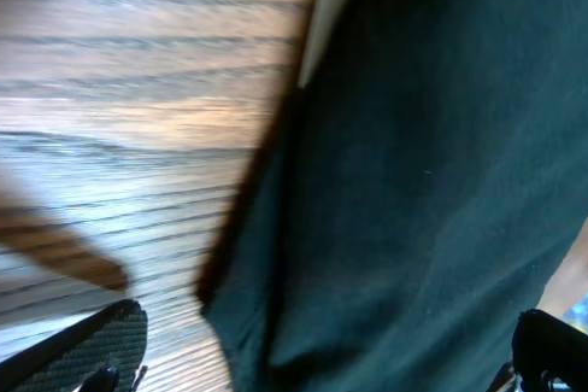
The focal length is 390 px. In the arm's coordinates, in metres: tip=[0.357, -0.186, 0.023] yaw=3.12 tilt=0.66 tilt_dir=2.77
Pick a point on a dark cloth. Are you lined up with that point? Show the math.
Dark cloth: pixel (501, 70)
Going straight down, the gripper lands at: (272, 252)
Error right in the picture ≈ 0.054 m
Error up in the picture ≈ 0.049 m
Picture right, in the arm's axes = (cos(yaw), sin(yaw)) = (cos(3.12), sin(3.12)) = (-1.000, 0.022)
Picture up, in the arm's axes = (-sin(yaw), cos(yaw)) = (-0.022, -1.000)
Move = error right × picture right + error up × picture up = 0.054 × (-1.000, 0.022) + 0.049 × (-0.022, -1.000) = (-0.055, -0.048) m
Goal = tip + move = (0.357, -0.186) + (-0.055, -0.048) = (0.302, -0.234) m
Length of the move = √((-0.055)² + (-0.048)²) = 0.073 m
Lined up (within 0.02 m)? 0.073 ≥ 0.02, so no
